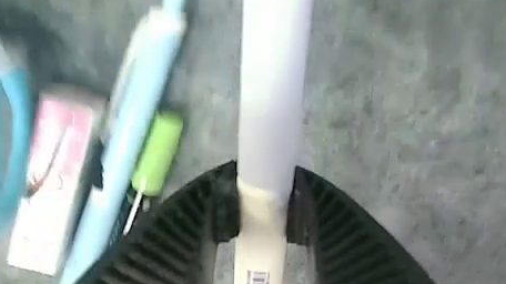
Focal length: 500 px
(1) To increase the gap between the white pen near (277,2) and the pink eraser by moving only the white pen near (277,2), do I sweep it left or right in the image? Format: JSON
Solution: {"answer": "right"}
(2) Horizontally in the camera view, the space between the light blue pen near (139,89) and the white pen near (277,2) lies on which side of the light blue pen near (139,89), right or left? Format: JSON
Solution: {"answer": "right"}
(3) If you index the photo as a matrix with rows counted from the top, does the white pen near (277,2) sit in a later row than the pink eraser? Format: JSON
Solution: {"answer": "no"}
(4) If the light blue pen near (139,89) were pushed straight toward the pink eraser, which way would it move from the camera's view, right or left? Format: JSON
Solution: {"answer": "left"}
(5) If the photo were rotated 90 degrees clockwise, which would be further left: the white pen near (277,2) or the light blue pen near (139,89)? Format: JSON
Solution: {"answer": "the light blue pen"}
